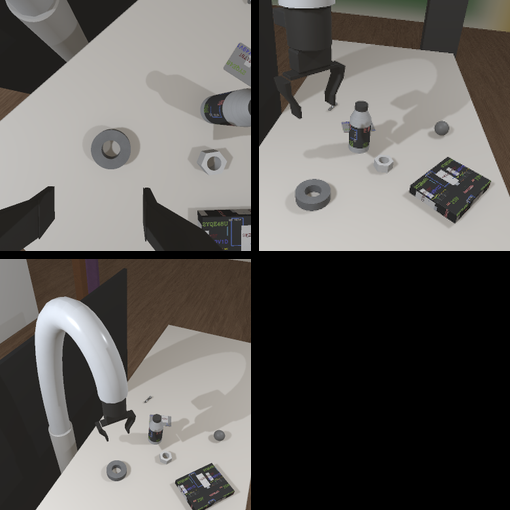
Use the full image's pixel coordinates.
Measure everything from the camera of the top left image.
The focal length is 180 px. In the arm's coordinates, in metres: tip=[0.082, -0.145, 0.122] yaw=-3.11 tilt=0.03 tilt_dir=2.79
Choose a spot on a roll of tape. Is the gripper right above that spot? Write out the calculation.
Roll of tape: pixel (106, 159)
Spot straight below the gripper: (115, 148)
Gap right in the image ~ -0.013 m
Gap up in the image ~ -0.015 m
Image right, in the arm's axes = (cos(yaw), sin(yaw)) = (cos(-3.11), sin(-3.11)) = (-1.000, -0.032)
Image up, in the arm's axes = (-sin(yaw), cos(yaw)) = (0.032, -1.000)
Move = gap right * image right + gap up * image up = -0.013 * (-1.000, -0.032) + (-0.015) * (0.032, -1.000) = (0.013, 0.015) m
Goal = tip + move = (0.082, -0.145) + (0.013, 0.015) = (0.095, -0.130) m
Length of the move = sqrt(0.013**2 + 0.015**2) = 0.01985 m
Lined up (within 0.02 m)? 0.01985 < 0.02, so yes
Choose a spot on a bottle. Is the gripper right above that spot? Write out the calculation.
Bottle: pixel (241, 108)
Spot straight below the gripper: (115, 148)
Gap right in the image ~ 0.159 m
Gap up in the image ~ 0.069 m
Image right, in the arm's axes = (cos(yaw), sin(yaw)) = (cos(-3.11), sin(-3.11)) = (-1.000, -0.032)
Image up, in the arm's axes = (-sin(yaw), cos(yaw)) = (0.032, -1.000)
Move = gap right * image right + gap up * image up = 0.159 * (-1.000, -0.032) + 0.069 * (0.032, -1.000) = (-0.157, -0.074) m
Goal = tip + move = (0.082, -0.145) + (-0.157, -0.074) = (-0.075, -0.219) m
Length of the move = sqrt((-0.157)**2 + (-0.074)**2) = 0.174 m
Lined up (within 0.02 m)? 0.174 >= 0.02, so no
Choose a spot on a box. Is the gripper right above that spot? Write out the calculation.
Box: pixel (245, 229)
Spot straight below the gripper: (115, 148)
Gap right in the image ~ 0.225 m
Gap up in the image ~ -0.134 m
Image right, in the arm's axes = (cos(yaw), sin(yaw)) = (cos(-3.11), sin(-3.11)) = (-1.000, -0.032)
Image up, in the arm's axes = (-sin(yaw), cos(yaw)) = (0.032, -1.000)
Move = gap right * image right + gap up * image up = 0.225 * (-1.000, -0.032) + (-0.134) * (0.032, -1.000) = (-0.229, 0.127) m
Goal = tip + move = (0.082, -0.145) + (-0.229, 0.127) = (-0.147, -0.018) m
Length of the move = sqrt((-0.229)**2 + 0.127**2) = 0.262 m
Lined up (within 0.02 m)? 0.262 >= 0.02, so no
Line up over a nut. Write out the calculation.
Nut: pixel (217, 164)
Spot straight below the gripper: (115, 148)
Gap right in the image ~ 0.179 m
Gap up in the image ~ -0.026 m
Image right, in the arm's axes = (cos(yaw), sin(yaw)) = (cos(-3.11), sin(-3.11)) = (-1.000, -0.032)
Image up, in the arm's axes = (-sin(yaw), cos(yaw)) = (0.032, -1.000)
Move = gap right * image right + gap up * image up = 0.179 * (-1.000, -0.032) + (-0.026) * (0.032, -1.000) = (-0.180, 0.020) m
Goal = tip + move = (0.082, -0.145) + (-0.180, 0.020) = (-0.098, -0.125) m
Length of the move = sqrt((-0.180)**2 + 0.020**2) = 0.181 m
Lined up before the move (within 0.02 m)? 0.181 >= 0.02, so no
